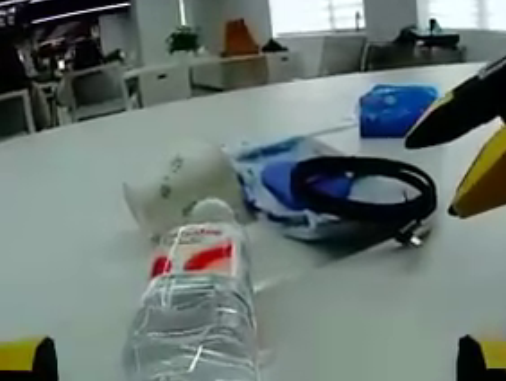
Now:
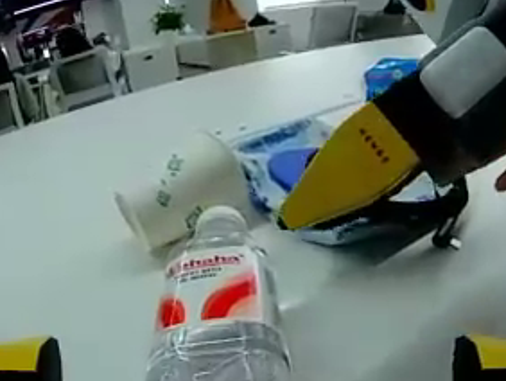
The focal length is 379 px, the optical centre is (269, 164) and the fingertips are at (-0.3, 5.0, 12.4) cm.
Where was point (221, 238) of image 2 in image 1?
[209, 219]
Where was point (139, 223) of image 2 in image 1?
[141, 213]
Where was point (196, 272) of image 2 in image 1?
[184, 239]
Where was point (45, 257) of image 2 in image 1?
[53, 241]
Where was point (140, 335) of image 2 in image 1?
[133, 303]
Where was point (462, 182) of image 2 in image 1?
[431, 190]
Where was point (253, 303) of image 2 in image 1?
[227, 264]
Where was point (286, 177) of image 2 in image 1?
[276, 183]
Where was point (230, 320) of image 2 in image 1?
[207, 274]
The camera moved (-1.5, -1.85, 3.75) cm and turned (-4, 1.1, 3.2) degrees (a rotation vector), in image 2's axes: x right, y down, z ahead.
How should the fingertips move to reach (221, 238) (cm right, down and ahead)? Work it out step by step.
Same point in image 1: (209, 219)
Lens distortion: small
Corrected for the turn = (209, 219) rotated by (4, -1.1, -3.2) degrees = (204, 196)
Disparity in y = 196 - 238 = -42 px
Pixels from centre = 196 - 164 = 32 px
Depth = (focal length * move down - pixels from centre * move ahead) / disparity = (379 * (-1.85) - 32 * 3.75) / (-42) = (-701.15 - 120) / (-42) = -821.15 / (-42) = 19.6 cm
Right of the camera = (x - centre x) * depth / focal length = (221 - 269) * 19.6 / 379 = -2.5 cm
Down from the camera = (y - centre y) * depth / focal length = (238 - 164) * 19.6 / 379 = 3.8 cm
From the fingertips = (right, down, depth) - fingertips = (-2.5, 3.8, 19.6) - (-0.3, 5.0, 12.4) = (-2.2, -1.2, 7.2) cm
Between the fingers? no
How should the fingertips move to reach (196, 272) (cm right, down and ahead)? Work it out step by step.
Same point in image 1: (184, 239)
Lens distortion: small
Corrected for the turn = (184, 239) rotated by (4, -1.1, -3.2) degrees = (181, 217)
Disparity in y = 217 - 272 = -55 px
Pixels from centre = 217 - 164 = 53 px
Depth = (focal length * move down - pixels from centre * move ahead) / disparity = (379 * (-1.85) - 53 * 3.75) / (-55) = (-701.15 - 198.75) / (-55) = -899.9 / (-55) = 16.4 cm
Right of the camera ≈ -3.3 cm
Down from the camera ≈ 4.8 cm
From the fingertips = (right, down, depth) - fingertips = (-3.3, 4.8, 16.4) - (-0.3, 5.0, 12.4) = (-3.0, -0.2, 4.0) cm
Between the fingers? no
